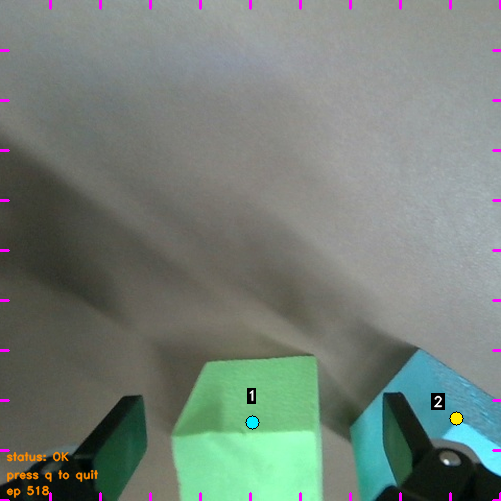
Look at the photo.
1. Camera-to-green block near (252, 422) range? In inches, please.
6.6
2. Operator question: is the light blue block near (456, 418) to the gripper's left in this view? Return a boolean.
False
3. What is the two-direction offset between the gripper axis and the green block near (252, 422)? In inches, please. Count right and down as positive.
(-0.2, +0.5)
